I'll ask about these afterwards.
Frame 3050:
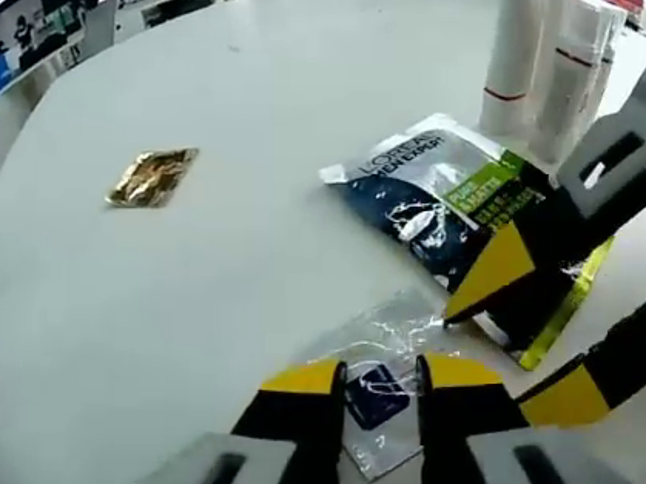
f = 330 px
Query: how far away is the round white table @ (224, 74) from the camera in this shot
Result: It's about 336 mm away.
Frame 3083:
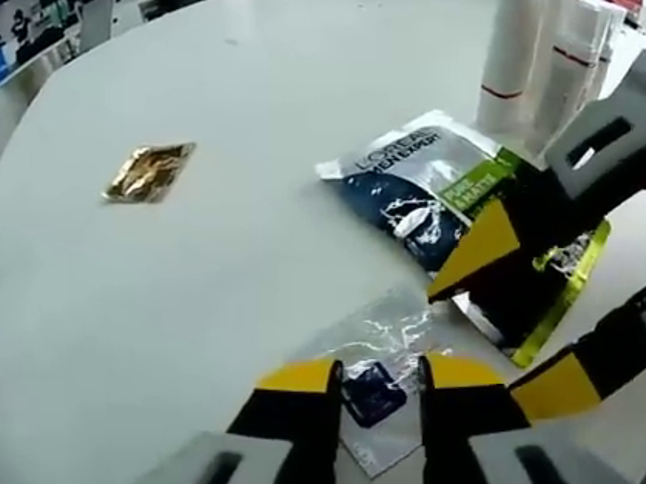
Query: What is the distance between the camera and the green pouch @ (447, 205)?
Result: Roughly 168 mm from the viewpoint.
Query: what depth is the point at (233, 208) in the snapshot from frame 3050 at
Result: Estimated at 195 mm.
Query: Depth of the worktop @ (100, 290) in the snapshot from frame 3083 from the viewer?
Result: Maybe 166 mm.
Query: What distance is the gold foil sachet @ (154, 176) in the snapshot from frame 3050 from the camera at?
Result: The gold foil sachet @ (154, 176) in the snapshot from frame 3050 sits about 227 mm away.
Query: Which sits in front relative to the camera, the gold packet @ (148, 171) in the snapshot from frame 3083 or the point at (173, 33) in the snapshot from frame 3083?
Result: The gold packet @ (148, 171) in the snapshot from frame 3083, by the look of it.
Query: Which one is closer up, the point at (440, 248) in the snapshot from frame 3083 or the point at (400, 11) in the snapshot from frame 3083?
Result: The point at (440, 248) in the snapshot from frame 3083 is closer.
